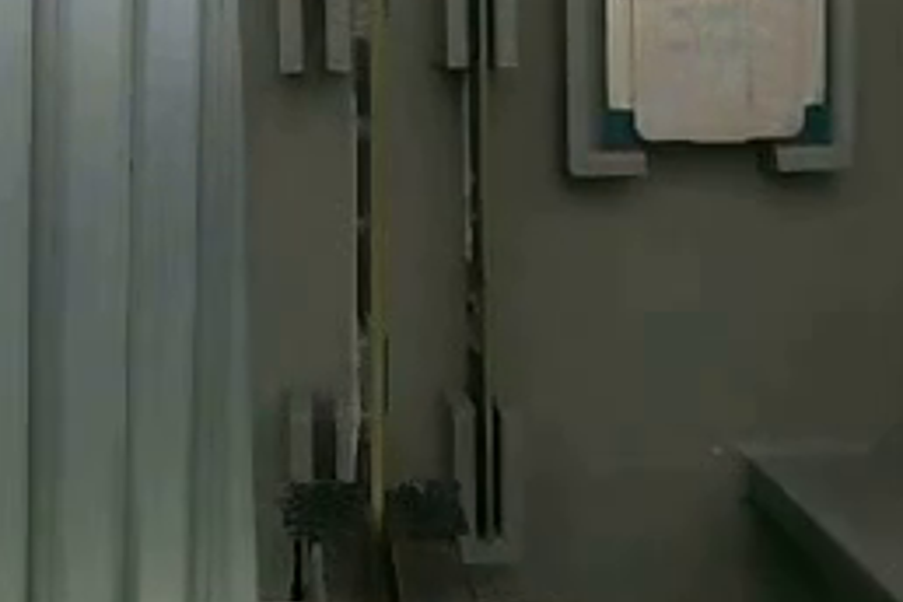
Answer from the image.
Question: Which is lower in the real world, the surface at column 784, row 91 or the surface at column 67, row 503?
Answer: The surface at column 67, row 503 is lower.

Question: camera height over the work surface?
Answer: The camera is at 326 millimeters.

